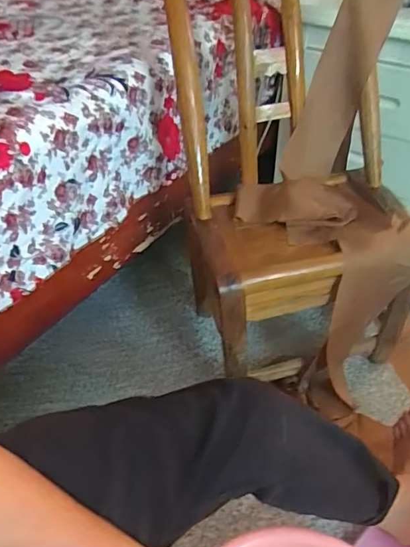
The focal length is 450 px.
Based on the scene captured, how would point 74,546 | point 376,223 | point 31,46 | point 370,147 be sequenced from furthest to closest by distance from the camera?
point 31,46 > point 370,147 > point 376,223 > point 74,546

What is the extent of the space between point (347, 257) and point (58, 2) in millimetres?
901

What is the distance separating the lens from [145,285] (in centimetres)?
109.3

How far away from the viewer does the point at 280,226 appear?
75.6cm

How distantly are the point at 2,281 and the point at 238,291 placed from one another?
0.36m

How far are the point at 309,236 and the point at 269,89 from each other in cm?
52.8

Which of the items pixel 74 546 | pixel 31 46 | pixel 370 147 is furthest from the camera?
pixel 31 46

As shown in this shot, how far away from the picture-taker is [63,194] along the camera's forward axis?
0.72 m

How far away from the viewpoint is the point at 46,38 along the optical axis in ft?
3.03

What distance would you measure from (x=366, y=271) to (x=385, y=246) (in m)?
0.05

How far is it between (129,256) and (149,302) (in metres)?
0.18

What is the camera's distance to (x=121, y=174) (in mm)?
820

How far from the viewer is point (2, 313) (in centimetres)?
69.7

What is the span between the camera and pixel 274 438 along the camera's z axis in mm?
447

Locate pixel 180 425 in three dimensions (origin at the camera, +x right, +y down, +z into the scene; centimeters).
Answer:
(-2.2, 14.4, 41.0)

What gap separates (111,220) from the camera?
0.83m

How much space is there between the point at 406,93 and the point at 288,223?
463mm

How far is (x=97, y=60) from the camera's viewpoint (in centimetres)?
80.9

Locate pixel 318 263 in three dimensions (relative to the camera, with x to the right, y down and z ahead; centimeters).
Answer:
(17.2, -1.3, 67.7)

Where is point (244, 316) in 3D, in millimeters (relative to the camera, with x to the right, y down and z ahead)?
(61, 67, 675)

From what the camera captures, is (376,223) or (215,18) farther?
(215,18)

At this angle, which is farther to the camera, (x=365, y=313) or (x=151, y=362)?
(x=151, y=362)
